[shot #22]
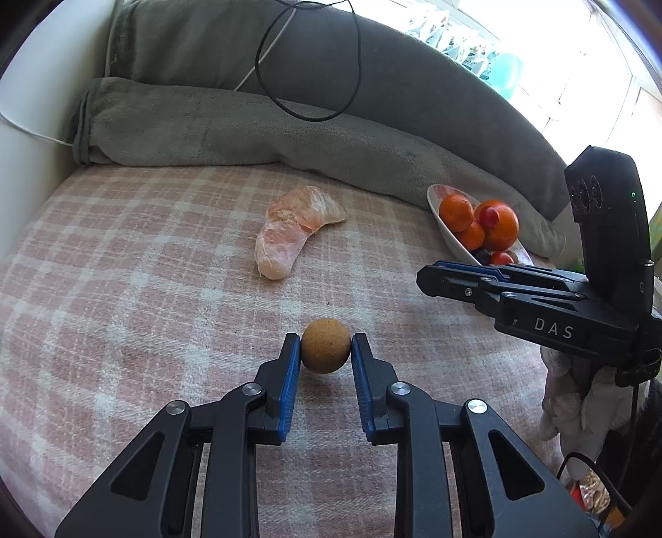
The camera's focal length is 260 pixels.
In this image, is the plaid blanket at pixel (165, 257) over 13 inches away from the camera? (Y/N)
N
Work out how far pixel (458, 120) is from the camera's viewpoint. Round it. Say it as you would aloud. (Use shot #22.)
ten inches
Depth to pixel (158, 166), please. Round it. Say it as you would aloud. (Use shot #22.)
eight inches
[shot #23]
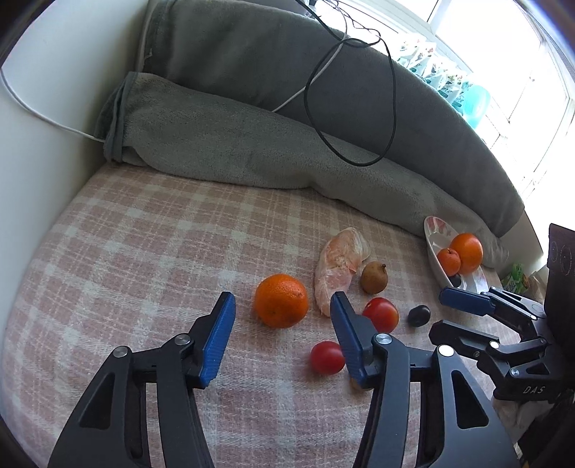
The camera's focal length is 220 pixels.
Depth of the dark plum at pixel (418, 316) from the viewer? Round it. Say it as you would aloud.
seven inches
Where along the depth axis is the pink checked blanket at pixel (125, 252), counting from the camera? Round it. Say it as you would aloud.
five inches
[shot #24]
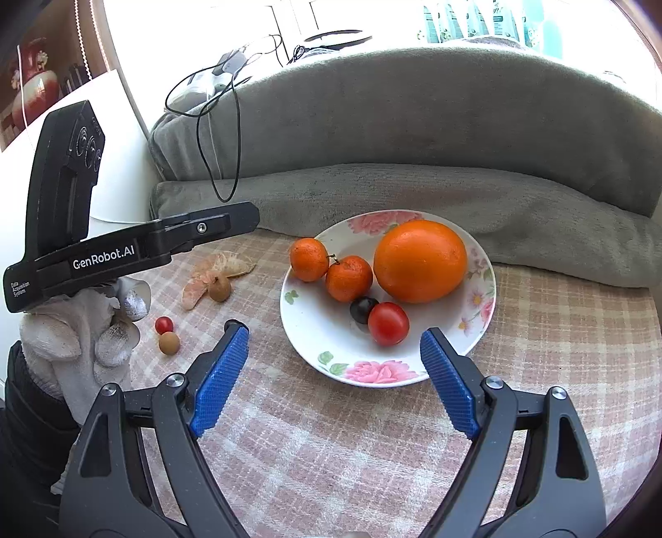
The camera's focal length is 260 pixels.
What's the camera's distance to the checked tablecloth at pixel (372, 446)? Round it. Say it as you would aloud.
six inches
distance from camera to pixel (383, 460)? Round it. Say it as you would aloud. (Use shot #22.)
four inches
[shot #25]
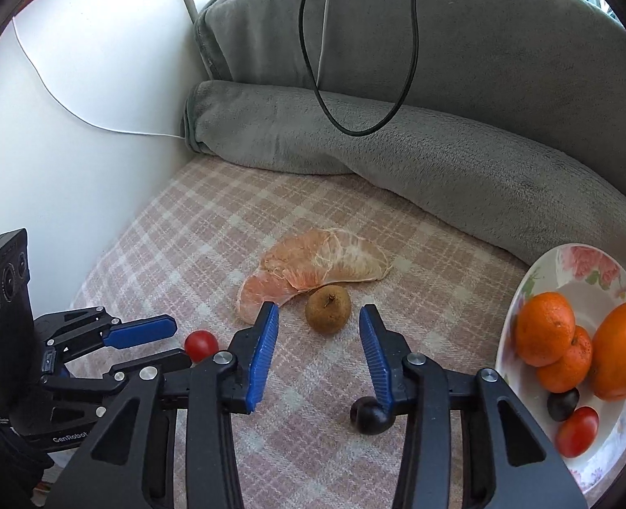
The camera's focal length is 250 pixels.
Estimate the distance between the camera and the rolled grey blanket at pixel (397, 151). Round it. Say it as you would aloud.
six inches
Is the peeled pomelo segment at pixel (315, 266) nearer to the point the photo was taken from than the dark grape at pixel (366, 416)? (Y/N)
N
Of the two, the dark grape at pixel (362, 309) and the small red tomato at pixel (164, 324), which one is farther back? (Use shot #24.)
the small red tomato
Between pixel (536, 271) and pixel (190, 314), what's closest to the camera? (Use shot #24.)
pixel (536, 271)
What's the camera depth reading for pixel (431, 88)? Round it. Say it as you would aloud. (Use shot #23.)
seven inches
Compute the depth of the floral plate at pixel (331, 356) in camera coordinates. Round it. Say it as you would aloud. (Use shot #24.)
seven inches
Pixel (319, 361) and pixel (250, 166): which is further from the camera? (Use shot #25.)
pixel (250, 166)
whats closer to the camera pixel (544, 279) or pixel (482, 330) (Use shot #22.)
pixel (544, 279)
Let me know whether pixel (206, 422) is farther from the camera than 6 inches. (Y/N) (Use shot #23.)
N
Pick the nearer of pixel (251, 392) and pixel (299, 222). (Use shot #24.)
pixel (251, 392)
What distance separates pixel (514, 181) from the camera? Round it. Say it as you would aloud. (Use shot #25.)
five inches
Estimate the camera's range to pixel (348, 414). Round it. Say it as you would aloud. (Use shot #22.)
five inches
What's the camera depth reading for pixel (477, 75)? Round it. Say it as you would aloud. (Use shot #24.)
six inches
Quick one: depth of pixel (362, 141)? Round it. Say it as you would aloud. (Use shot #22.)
nine inches
